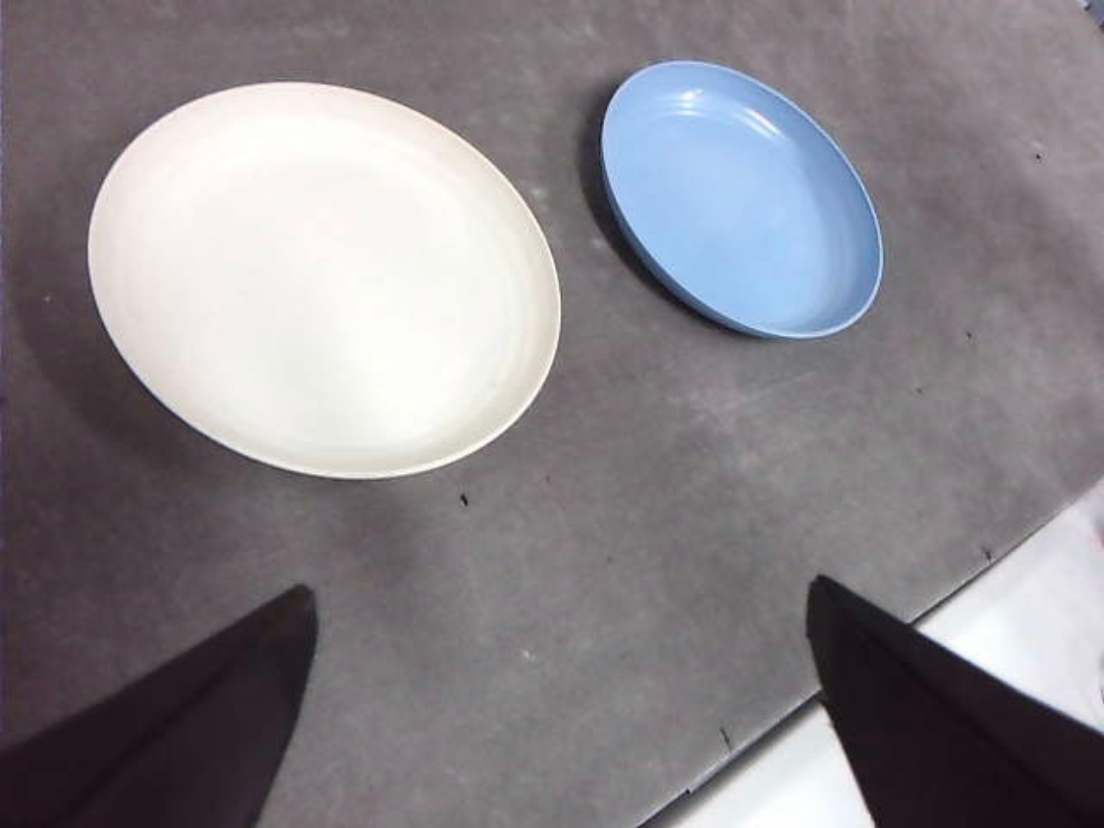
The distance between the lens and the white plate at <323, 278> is 37 cm.
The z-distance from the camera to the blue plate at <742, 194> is 51 cm.
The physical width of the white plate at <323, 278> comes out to 20 cm.
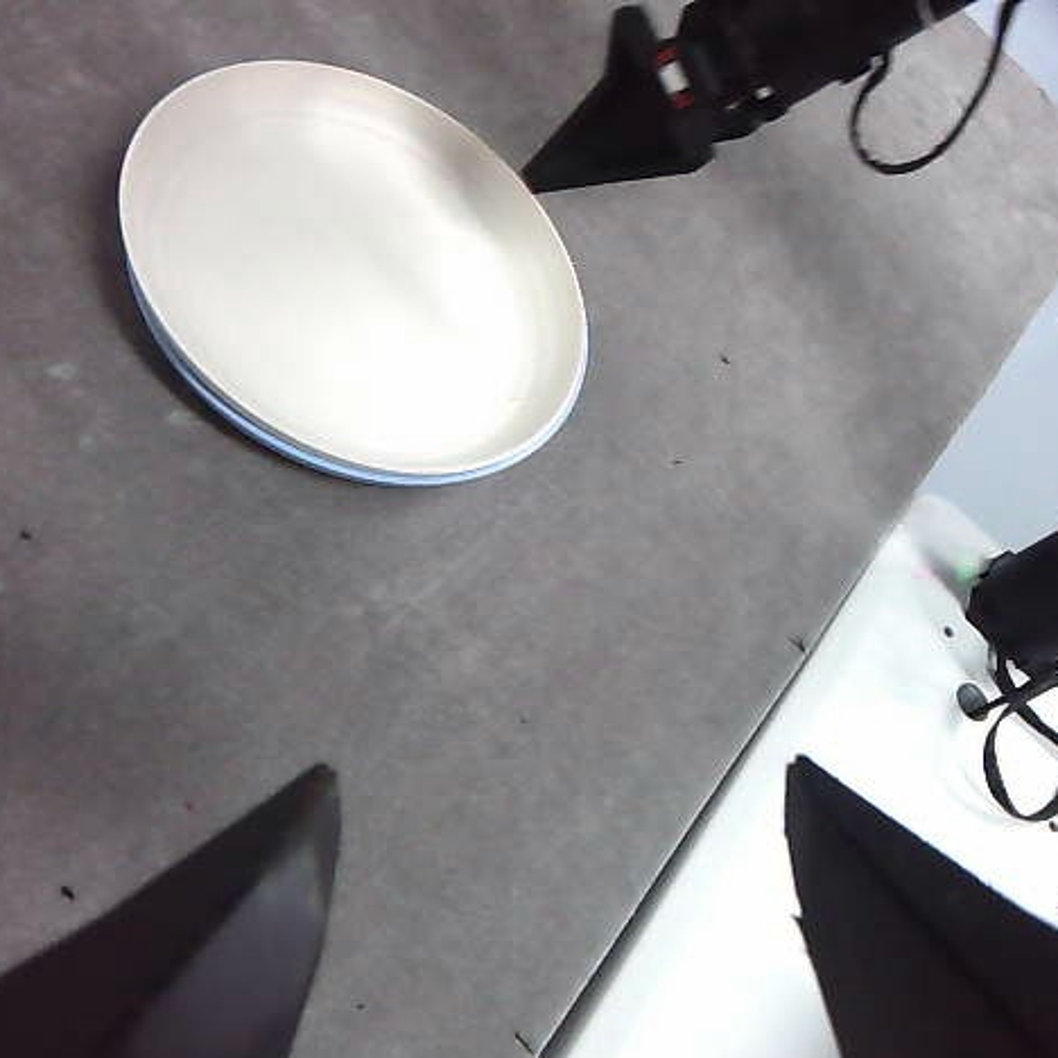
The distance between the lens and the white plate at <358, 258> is 47 cm.
